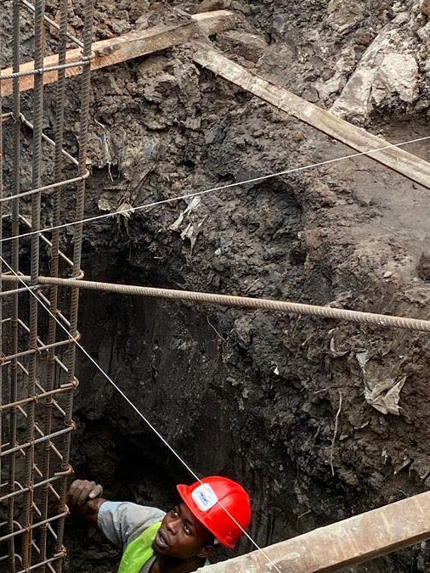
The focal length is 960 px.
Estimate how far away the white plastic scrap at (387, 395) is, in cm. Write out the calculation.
Endpoints: (363, 380), (405, 380)
Actual size ≈ 17.6 cm
Size in the image = 405 - 363 = 42 px
Depth = focal length × actual size / size in the image = 960 × 17.6 / 42 = 402.3 cm
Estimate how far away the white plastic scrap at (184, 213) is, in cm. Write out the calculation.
Endpoints: (200, 196), (169, 230)
Actual size ≈ 24.0 cm
Size in the image = √((200 - 169)² + (230 - 196)²) = 46 px
Depth = focal length × actual size / size in the image = 960 × 24.0 / 46 = 500.9 cm
